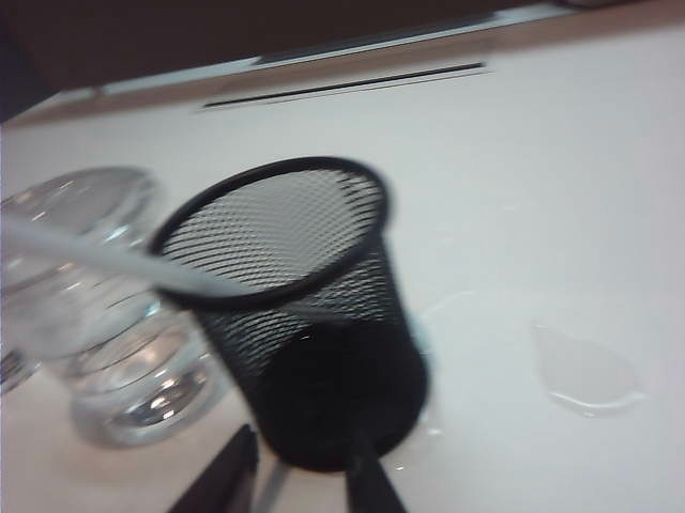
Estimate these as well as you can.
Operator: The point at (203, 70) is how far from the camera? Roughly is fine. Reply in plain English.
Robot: The depth is 794 millimetres.
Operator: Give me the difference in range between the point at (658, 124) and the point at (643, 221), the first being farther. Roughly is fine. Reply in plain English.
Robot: My estimate is 78 millimetres.
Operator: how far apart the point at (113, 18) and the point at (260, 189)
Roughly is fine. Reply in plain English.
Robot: Around 711 millimetres.
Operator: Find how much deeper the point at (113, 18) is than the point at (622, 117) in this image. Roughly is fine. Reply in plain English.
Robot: 380 millimetres.
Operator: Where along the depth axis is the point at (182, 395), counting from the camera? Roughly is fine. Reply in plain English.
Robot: 239 millimetres, roughly.
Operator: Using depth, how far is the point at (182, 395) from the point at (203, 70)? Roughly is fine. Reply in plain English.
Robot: 685 millimetres or so.
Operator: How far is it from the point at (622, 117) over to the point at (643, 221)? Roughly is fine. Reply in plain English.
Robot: Looks like 137 millimetres.
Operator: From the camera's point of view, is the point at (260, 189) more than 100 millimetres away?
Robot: Yes.
